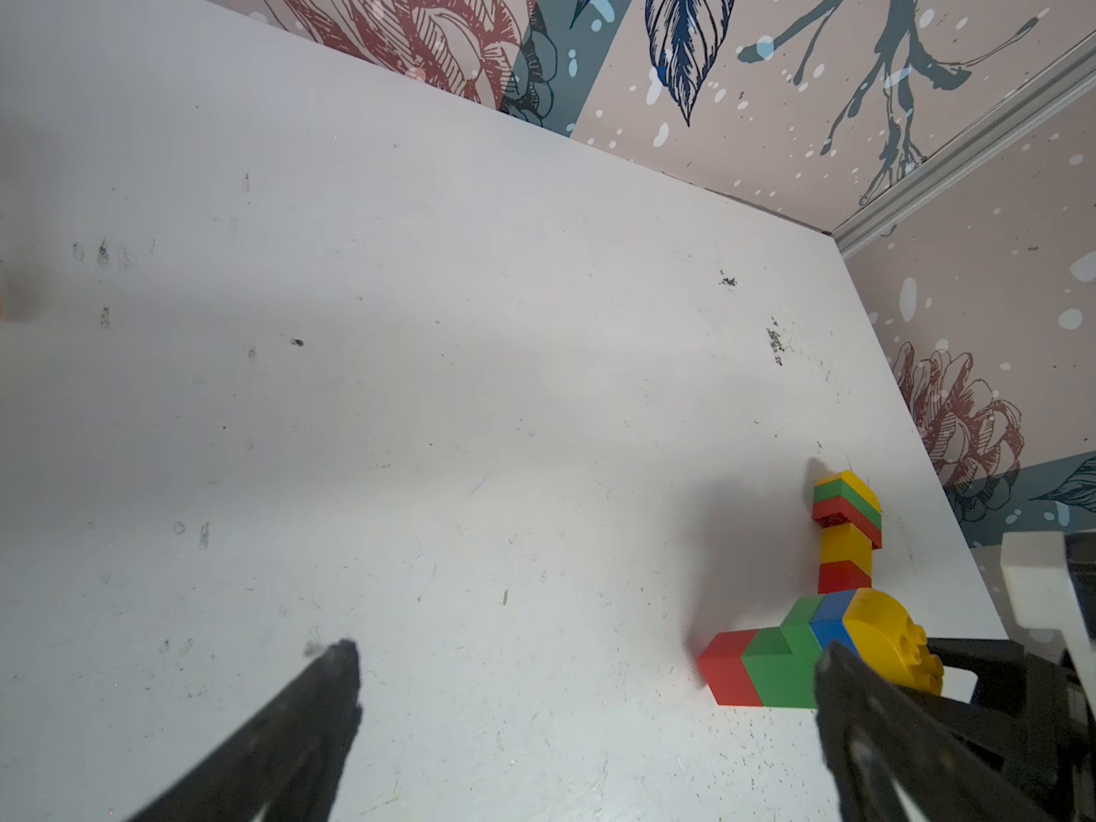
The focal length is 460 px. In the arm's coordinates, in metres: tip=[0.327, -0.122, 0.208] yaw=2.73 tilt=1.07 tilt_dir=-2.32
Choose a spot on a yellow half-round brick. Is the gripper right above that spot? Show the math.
Yellow half-round brick: at (889, 640)
Spot straight below the gripper: (390, 673)
Offset right in the image ≈ 0.214 m
Offset up in the image ≈ 0.012 m
Image right, in the arm's axes = (cos(yaw), sin(yaw)) = (cos(2.73), sin(2.73)) = (-0.916, 0.400)
Image up, in the arm's axes = (-sin(yaw), cos(yaw)) = (-0.400, -0.916)
Move = offset right × image right + offset up × image up = 0.214 × (-0.916, 0.400) + 0.012 × (-0.400, -0.916) = (-0.201, 0.075) m
Goal = tip + move = (0.327, -0.122) + (-0.201, 0.075) = (0.126, -0.047) m
Length of the move = √((-0.201)² + 0.075²) = 0.215 m
Lined up (within 0.02 m)? 0.215 ≥ 0.02, so no
